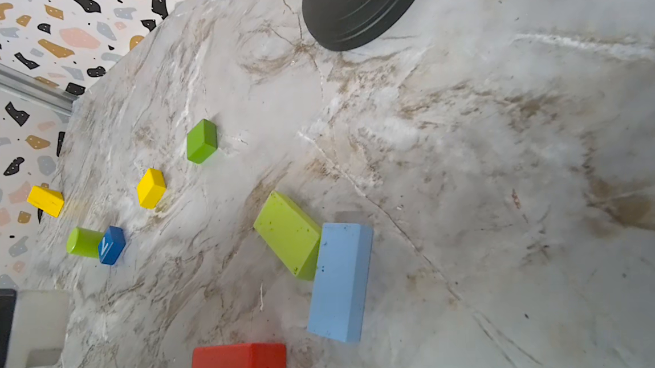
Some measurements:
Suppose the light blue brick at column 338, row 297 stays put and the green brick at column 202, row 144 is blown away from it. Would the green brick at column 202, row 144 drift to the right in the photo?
No.
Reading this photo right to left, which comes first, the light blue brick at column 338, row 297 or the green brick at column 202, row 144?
The light blue brick.
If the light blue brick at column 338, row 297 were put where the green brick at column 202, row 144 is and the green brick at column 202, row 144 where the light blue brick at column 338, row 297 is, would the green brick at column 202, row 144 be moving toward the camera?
Yes.
